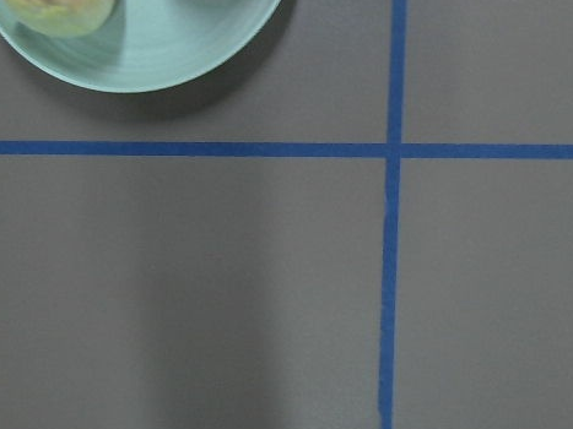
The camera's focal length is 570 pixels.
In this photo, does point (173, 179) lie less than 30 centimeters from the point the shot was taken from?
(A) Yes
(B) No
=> B
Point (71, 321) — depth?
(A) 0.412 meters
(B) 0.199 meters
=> A
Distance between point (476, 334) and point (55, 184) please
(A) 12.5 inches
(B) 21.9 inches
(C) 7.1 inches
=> A
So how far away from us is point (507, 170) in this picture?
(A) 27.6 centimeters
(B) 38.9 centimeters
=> B
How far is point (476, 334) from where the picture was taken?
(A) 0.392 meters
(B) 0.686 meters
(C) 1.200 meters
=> A
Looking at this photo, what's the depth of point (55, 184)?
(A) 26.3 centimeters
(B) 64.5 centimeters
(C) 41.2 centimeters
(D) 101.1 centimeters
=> C
